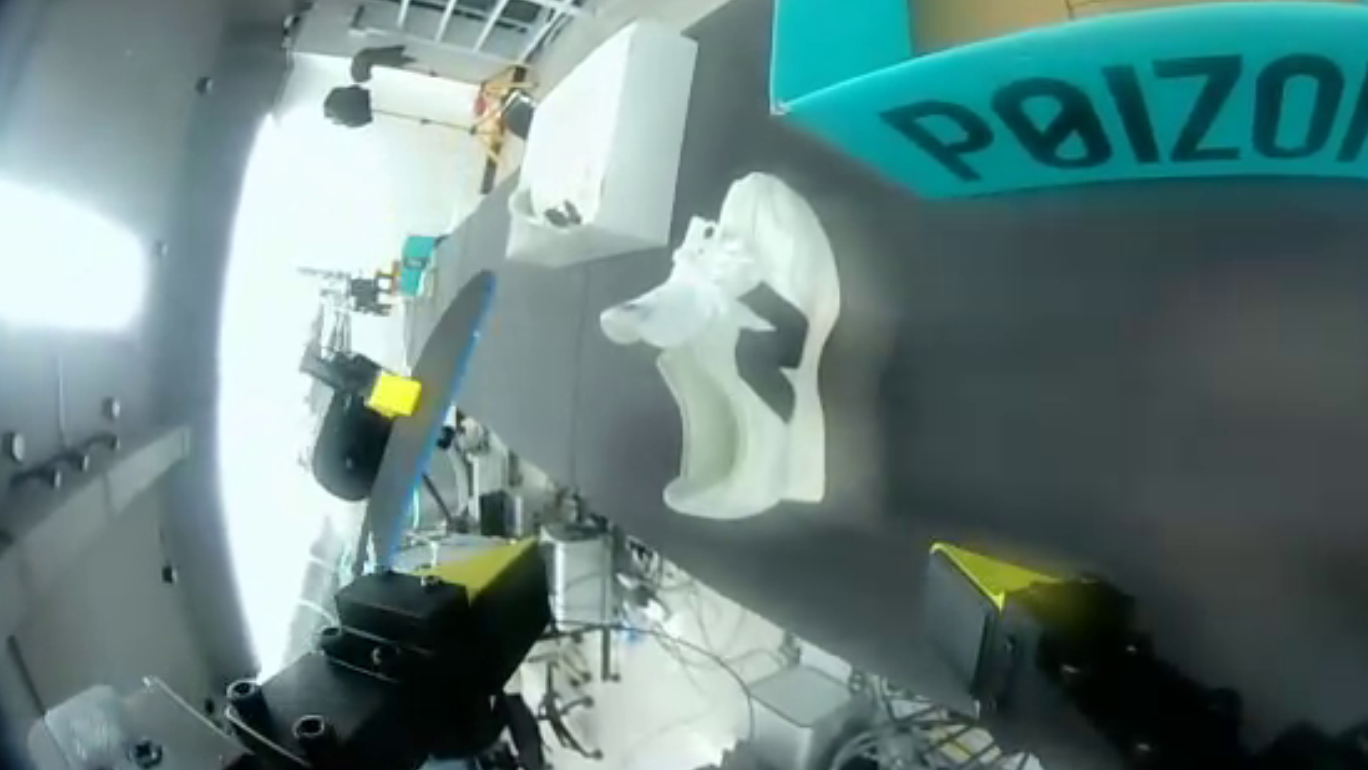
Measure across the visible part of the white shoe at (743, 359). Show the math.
Real span ≈ 23.8 cm
Opposite edges: (693, 223), (795, 499)
Span in pixels = √((795 - 693)² + (499 - 223)²) = 294 px
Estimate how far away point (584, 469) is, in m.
0.77
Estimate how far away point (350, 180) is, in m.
3.48
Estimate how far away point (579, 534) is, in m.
2.06
